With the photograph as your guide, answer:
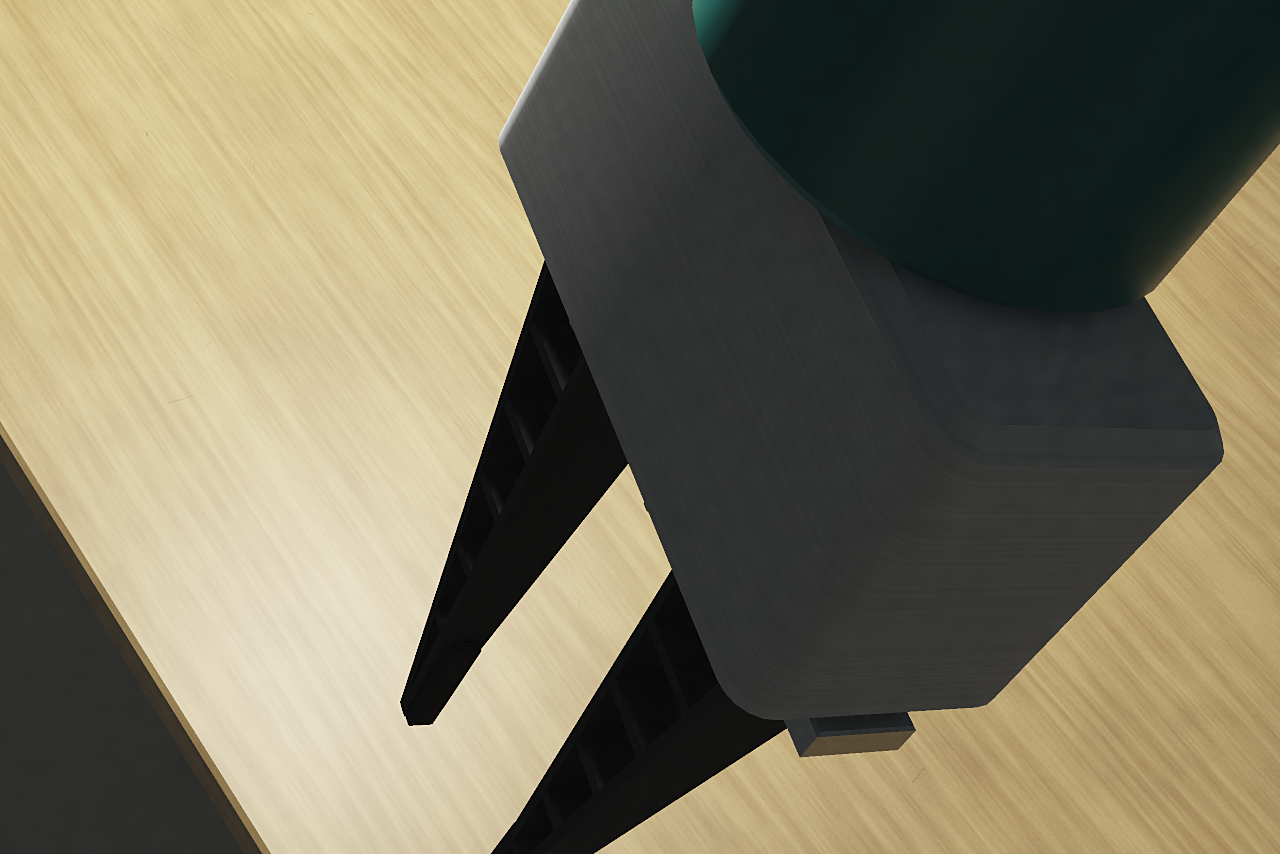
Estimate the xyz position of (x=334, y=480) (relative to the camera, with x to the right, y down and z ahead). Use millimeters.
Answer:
(-110, 19, 780)

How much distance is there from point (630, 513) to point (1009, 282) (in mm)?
535

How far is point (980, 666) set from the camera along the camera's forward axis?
290 millimetres

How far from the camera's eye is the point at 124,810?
1537mm

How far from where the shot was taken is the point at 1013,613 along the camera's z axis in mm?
280

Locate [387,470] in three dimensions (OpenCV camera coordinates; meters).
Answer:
(-0.091, 0.016, 0.785)

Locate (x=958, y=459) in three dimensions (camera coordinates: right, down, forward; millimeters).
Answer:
(36, 4, 247)

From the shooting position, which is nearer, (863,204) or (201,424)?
(863,204)

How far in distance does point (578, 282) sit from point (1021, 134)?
0.294 ft

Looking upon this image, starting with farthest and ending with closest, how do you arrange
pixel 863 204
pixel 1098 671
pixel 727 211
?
pixel 1098 671
pixel 727 211
pixel 863 204

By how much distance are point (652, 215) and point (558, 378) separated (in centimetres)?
5.5

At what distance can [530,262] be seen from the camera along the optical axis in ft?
2.781

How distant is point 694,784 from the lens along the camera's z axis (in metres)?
0.340

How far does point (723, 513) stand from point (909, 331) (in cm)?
4.1

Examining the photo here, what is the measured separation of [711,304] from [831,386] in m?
0.028

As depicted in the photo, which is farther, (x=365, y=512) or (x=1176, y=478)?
(x=365, y=512)

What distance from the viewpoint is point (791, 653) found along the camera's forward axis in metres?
0.272

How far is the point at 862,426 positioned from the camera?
0.257 meters

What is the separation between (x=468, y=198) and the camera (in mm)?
862

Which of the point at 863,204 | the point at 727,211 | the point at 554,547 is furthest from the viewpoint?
the point at 554,547

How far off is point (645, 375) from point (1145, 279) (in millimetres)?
70

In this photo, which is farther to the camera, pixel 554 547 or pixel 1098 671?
pixel 1098 671

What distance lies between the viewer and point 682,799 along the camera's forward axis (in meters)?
0.725
